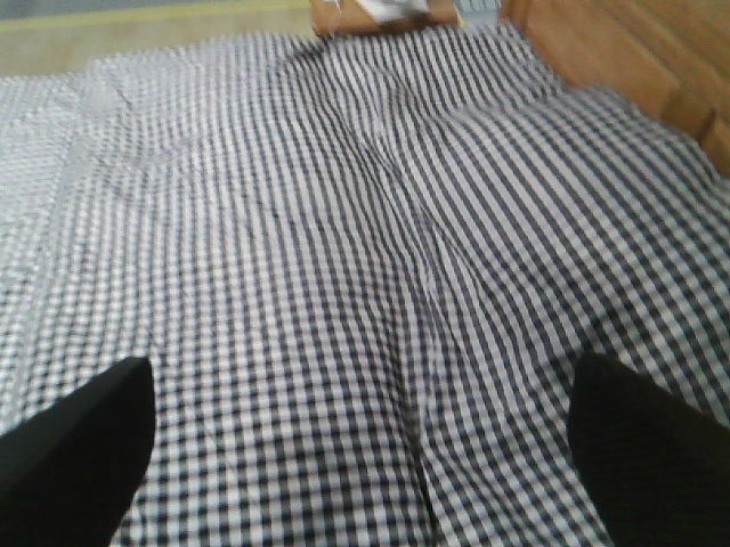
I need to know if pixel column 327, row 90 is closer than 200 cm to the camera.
Yes.
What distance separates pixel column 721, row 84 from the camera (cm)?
About 76.8 cm.
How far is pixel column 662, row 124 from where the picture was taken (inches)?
About 32.7 in.
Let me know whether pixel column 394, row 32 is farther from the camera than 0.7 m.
Yes.
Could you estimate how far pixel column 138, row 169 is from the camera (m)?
About 1.020 m.
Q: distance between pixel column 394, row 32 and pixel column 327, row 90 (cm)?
About 44.1 cm.
